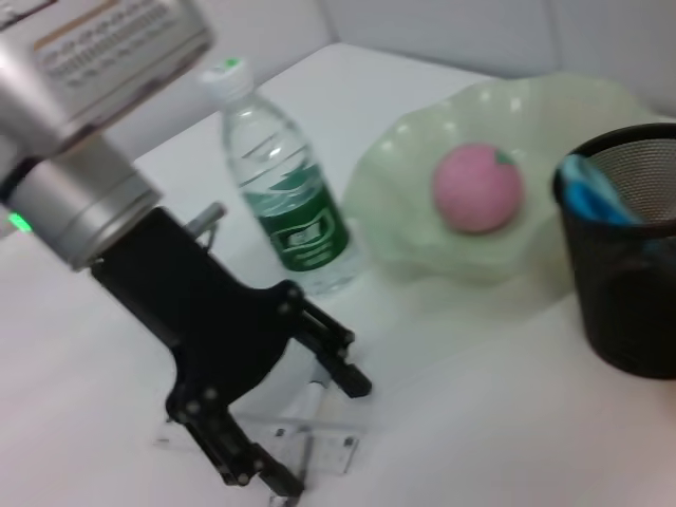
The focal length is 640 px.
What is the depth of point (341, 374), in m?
0.374
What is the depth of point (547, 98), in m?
0.496
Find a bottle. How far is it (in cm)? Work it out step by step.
Pixel: (276, 169)
Opposite edges: (221, 65), (338, 288)
Size in the image = √((338 - 221)² + (288 - 65)²) = 252 px
Actual size ≈ 17.7 cm
Depth = focal length × actual size / size in the image = 640 × 17.7 / 252 = 45.0 cm
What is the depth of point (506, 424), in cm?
34.1
